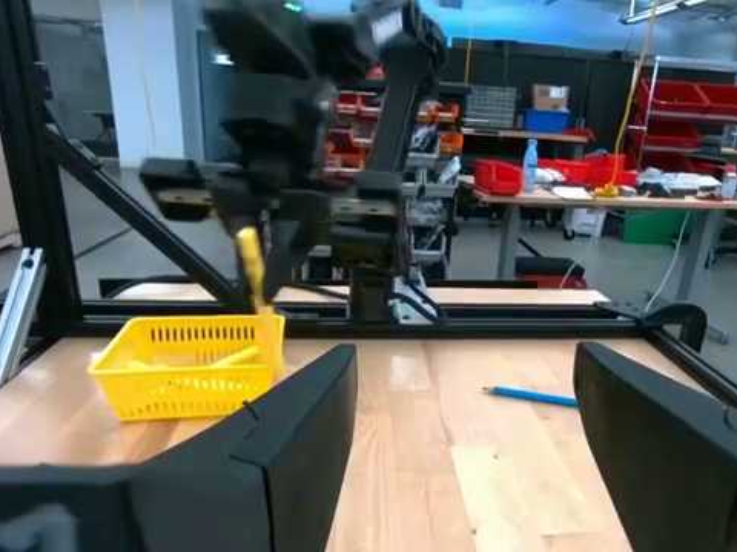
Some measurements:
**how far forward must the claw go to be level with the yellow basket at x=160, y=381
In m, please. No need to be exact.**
approximately 0.26 m

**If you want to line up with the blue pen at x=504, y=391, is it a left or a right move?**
right

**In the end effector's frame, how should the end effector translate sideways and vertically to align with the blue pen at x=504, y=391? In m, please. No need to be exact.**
right: 0.08 m and down: 0.23 m

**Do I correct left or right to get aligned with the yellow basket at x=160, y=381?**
left

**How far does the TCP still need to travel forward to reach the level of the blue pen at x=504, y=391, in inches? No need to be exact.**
approximately 13 in

